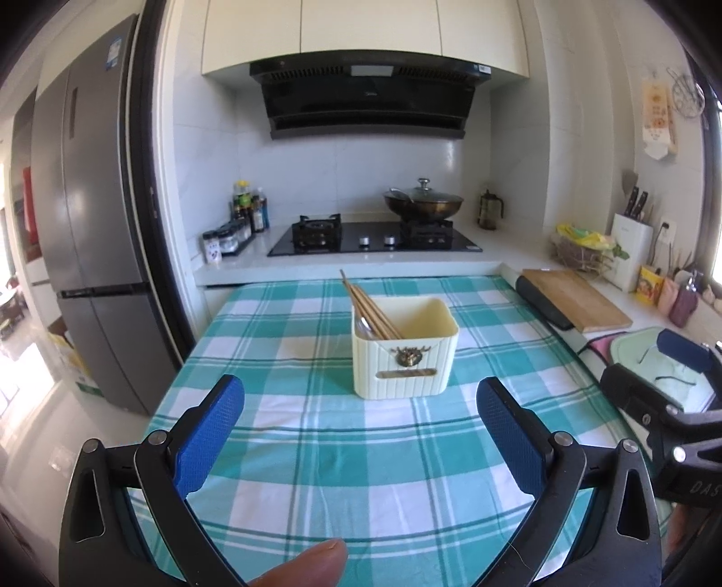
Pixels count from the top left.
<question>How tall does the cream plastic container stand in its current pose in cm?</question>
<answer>12.0 centimeters</answer>
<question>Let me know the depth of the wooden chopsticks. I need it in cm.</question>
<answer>47.5 centimeters</answer>
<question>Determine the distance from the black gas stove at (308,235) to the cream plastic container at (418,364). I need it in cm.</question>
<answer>74.9 centimeters</answer>
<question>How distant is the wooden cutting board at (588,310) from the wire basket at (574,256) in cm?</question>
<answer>35.5 centimeters</answer>
